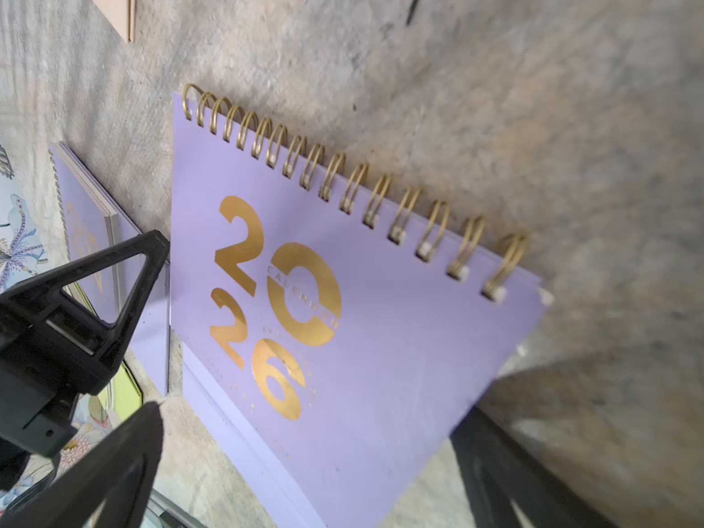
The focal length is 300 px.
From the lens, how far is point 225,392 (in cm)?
17.4

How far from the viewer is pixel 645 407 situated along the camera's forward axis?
0.078 m

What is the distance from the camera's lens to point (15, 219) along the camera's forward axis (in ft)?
1.705

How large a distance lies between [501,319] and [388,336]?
0.031 meters

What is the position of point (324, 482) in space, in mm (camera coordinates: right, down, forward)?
(-13, 87, 133)

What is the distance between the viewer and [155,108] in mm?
155

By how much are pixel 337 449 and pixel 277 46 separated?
0.463 feet

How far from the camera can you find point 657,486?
82 millimetres

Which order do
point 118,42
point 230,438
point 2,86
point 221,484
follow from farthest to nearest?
point 2,86
point 221,484
point 230,438
point 118,42

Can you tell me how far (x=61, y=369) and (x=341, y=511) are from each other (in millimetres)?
149

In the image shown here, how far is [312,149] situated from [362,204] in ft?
0.100

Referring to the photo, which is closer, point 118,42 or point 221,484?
point 118,42

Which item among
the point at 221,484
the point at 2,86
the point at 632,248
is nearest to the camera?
the point at 632,248

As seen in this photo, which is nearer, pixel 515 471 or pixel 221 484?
pixel 515 471

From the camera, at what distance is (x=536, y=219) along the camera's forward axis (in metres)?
0.078

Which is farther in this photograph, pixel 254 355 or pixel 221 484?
pixel 221 484

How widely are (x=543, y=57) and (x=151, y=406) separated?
0.126 meters

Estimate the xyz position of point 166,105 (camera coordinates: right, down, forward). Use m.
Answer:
(-0.100, -0.080, 0.149)

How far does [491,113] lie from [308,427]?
123 millimetres

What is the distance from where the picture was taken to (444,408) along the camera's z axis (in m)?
0.092

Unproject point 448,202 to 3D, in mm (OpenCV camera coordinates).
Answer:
(26, -16, 87)

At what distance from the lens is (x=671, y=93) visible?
0.062 metres

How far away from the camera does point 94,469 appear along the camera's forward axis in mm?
61
